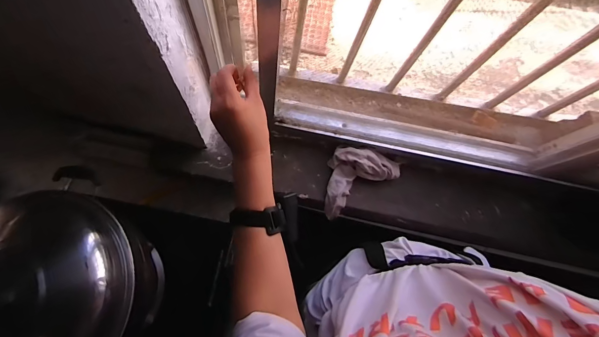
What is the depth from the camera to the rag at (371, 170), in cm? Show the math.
Edge pixels: (324, 212), (399, 164)
Physical size parallel to the image plane ≈ 18.9 cm
Size in pixels = sqrt((399 - 324)^2 + (212 - 164)^2) = 89 px
Focal length ≈ 300 px
Distance = focal length * physical size / size in pixels = 300 * 18.9 / 89 = 63.7 cm
